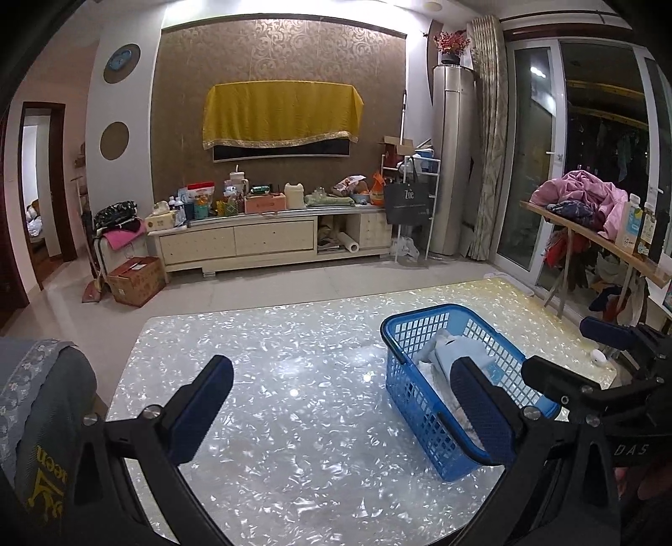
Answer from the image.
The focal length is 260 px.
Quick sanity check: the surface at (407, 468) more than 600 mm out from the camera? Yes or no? No
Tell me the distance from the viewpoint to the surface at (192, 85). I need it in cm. 121.0 cm or so.
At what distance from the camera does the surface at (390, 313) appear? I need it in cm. Somewhere near 61.0 cm.
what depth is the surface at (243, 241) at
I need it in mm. Somewhere near 1558 mm.
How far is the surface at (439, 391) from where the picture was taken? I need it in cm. Somewhere near 30.5 cm.
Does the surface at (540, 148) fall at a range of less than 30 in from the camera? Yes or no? No
